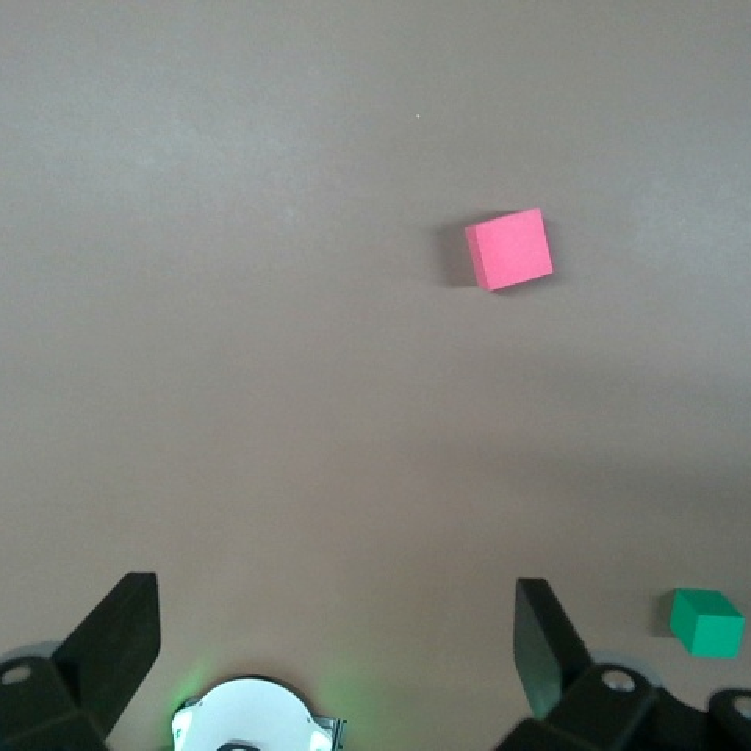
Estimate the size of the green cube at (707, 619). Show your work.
Actual size ~ 7.0 cm
Opposite edges: (702, 656), (711, 591)
Apparent size = sqrt((711 - 702)**2 + (656 - 591)**2) = 66 px
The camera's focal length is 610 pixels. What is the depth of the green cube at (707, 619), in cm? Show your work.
Distance = focal length * actual size / apparent size = 610 * 7.0 / 66 = 64.7 cm
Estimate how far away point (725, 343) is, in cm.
61.2
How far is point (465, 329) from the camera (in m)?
0.611
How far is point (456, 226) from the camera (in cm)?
58.9
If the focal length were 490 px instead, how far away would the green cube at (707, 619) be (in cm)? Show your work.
Distance = focal length * actual size / apparent size = 490 * 7.0 / 66 = 52.0 cm
